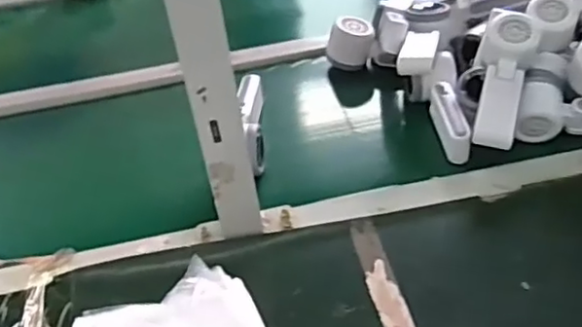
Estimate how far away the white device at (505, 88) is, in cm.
70.2
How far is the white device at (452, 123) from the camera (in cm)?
73.2
